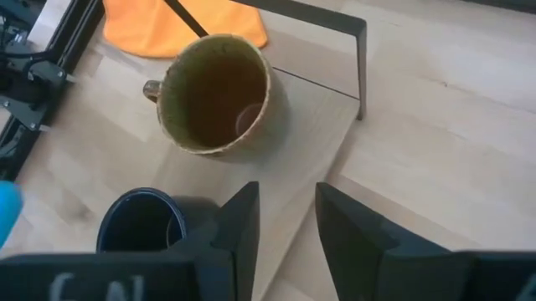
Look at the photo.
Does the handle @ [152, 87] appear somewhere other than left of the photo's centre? no
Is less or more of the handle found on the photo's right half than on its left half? less
